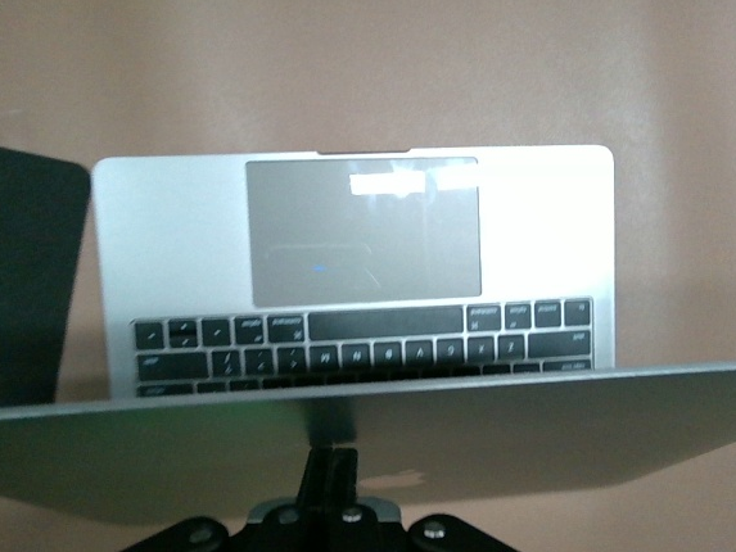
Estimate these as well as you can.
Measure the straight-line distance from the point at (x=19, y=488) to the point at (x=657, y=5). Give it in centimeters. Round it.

42 cm.

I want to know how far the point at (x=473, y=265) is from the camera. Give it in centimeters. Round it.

30 cm.

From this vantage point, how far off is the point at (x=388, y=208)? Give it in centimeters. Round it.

29 cm.

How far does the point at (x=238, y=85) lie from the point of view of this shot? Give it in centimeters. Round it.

29 cm.

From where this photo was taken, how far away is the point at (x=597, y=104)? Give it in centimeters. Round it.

31 cm.

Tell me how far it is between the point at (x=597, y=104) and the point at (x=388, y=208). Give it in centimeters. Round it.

15 cm.

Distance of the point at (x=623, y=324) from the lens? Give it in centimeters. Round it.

31 cm.

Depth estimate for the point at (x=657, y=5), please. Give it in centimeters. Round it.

31 cm.

